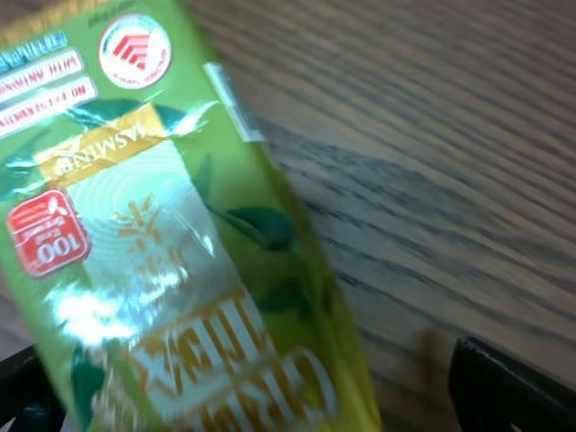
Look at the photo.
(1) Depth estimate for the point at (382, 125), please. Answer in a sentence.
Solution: The picture puts the point at (382, 125) at a depth of 11.8 centimeters.
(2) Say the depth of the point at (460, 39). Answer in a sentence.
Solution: In this image, the depth of the point at (460, 39) is roughly 12.1 centimeters.
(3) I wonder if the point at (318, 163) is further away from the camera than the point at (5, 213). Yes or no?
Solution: Yes
